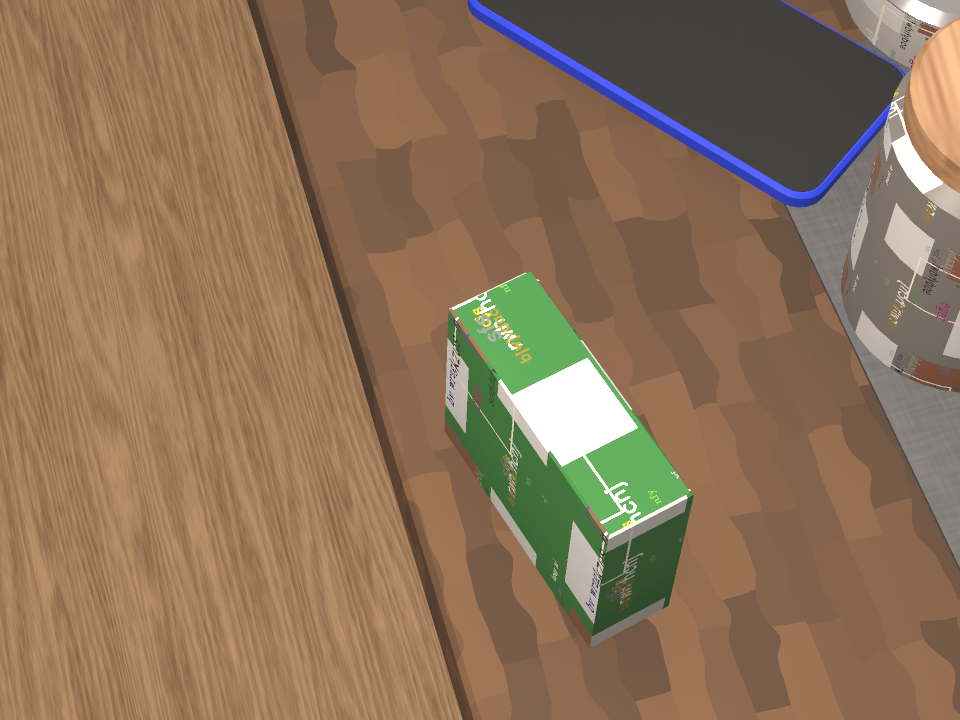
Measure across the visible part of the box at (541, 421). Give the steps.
Real size ≈ 11.8 cm
Opposite edges: (462, 303), (665, 606)
Size in pixels = √((665 - 462)² + (606 - 303)²) = 365 px
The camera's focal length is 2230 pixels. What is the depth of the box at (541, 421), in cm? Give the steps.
Distance from the camera = focal length · real size / size in pixels = 2230 · 11.8 / 365 = 72.1 cm
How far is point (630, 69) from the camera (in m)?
0.821
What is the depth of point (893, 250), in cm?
71.5
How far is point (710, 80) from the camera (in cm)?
81.9
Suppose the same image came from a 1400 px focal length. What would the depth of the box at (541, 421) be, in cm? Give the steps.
Distance from the camera = focal length · real size / size in pixels = 1400 · 11.8 / 365 = 45.3 cm
